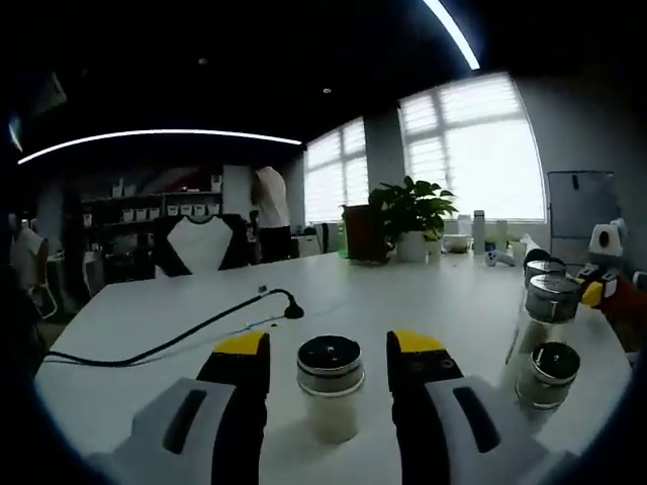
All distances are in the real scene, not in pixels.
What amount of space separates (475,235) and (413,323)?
882mm

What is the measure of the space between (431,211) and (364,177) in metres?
2.498

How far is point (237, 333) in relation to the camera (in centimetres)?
30.5

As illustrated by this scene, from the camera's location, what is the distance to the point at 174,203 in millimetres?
3673

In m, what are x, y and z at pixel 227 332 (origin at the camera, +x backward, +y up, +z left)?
(-0.304, -0.155, 0.173)

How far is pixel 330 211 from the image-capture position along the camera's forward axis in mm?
3846

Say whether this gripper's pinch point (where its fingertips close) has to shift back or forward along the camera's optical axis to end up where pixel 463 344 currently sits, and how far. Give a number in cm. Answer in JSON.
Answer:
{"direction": "forward", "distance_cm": 10.8}

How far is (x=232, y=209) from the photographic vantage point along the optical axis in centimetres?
454.2

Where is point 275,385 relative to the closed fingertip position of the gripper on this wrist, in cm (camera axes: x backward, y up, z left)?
(-6.5, -11.0, 5.9)

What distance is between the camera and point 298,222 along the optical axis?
457.4 centimetres

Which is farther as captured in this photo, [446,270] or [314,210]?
[314,210]

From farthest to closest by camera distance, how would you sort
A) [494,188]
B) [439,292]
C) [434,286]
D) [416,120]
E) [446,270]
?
[416,120] → [494,188] → [446,270] → [434,286] → [439,292]

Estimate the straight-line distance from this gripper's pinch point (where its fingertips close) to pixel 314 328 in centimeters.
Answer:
23.3

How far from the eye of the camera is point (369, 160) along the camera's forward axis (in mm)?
3008

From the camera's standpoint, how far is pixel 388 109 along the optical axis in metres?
2.595

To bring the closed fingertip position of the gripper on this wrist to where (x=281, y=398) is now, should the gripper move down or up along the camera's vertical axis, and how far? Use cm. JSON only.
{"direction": "down", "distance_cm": 11.1}

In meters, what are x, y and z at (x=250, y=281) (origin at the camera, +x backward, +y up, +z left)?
(-0.648, -0.132, 0.261)

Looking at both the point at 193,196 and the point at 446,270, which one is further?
the point at 193,196

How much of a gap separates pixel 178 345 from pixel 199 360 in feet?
0.215

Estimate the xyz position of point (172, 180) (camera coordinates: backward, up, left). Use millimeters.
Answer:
(-3663, 1351, 3555)

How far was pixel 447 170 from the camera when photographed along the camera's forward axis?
2159mm

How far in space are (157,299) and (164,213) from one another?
4.436m

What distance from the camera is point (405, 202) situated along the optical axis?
85.6 centimetres

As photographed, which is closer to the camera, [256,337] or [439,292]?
[256,337]

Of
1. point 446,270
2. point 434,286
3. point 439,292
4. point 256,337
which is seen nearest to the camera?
point 256,337

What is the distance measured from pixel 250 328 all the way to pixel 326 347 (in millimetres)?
252

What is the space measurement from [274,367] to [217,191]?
16.441ft
